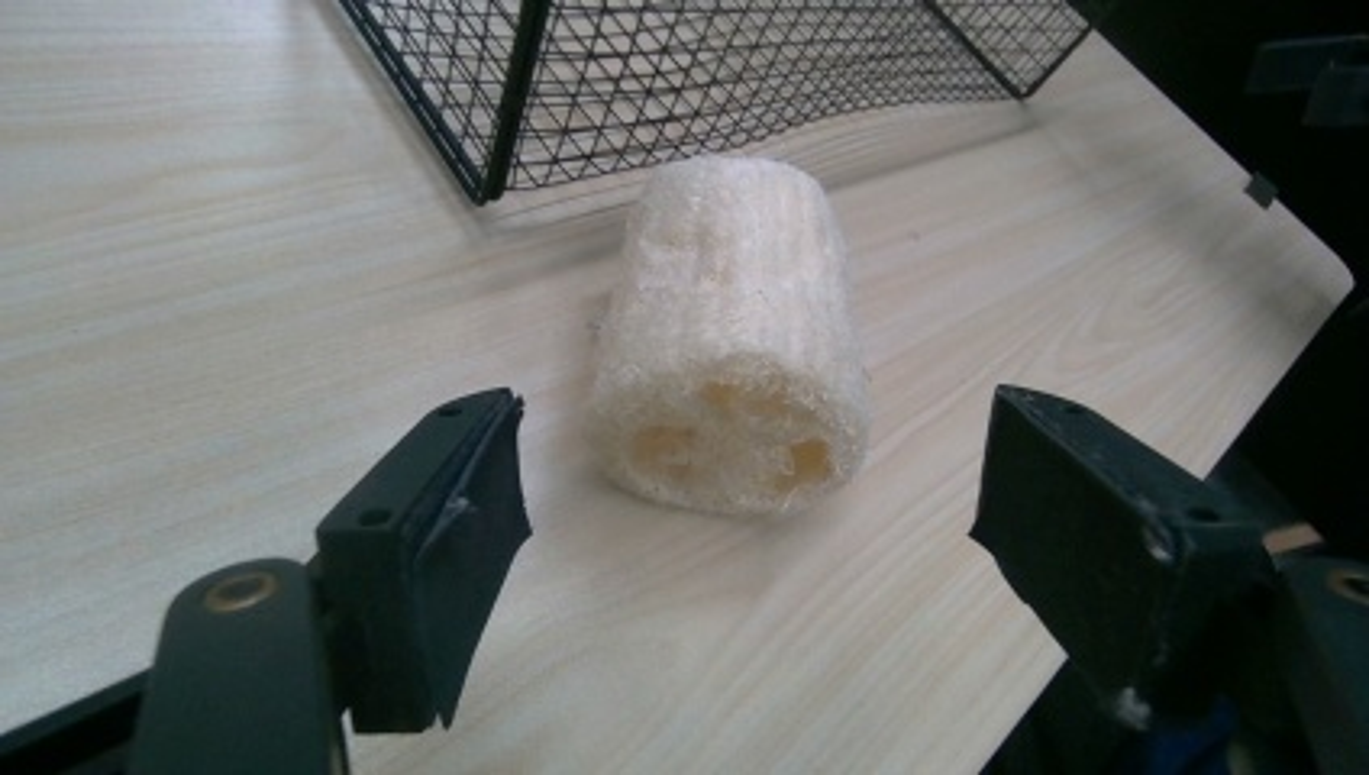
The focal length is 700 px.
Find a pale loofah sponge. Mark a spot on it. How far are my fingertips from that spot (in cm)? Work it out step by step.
Where the fingertips would meet: pixel (744, 434), depth: about 11.4 cm
Pale loofah sponge: pixel (728, 402), depth: about 14.9 cm
Forward = object depth - fingertip depth = 14.9 - 11.4 = 3.5 cm
Right of the fingertips: about 0.0 cm
Down from the fingertips: about -0.4 cm
Straight-line distance = sqrt(forward^2 + right^2 + down^2) = sqrt(3.5^2 + 0.0^2 + (-0.4)^2) = 3.5 cm
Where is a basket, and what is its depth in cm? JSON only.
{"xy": [563, 92], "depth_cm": 26.0}
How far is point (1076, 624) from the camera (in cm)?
7.9
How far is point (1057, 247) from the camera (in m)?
0.349
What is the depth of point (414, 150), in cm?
21.9
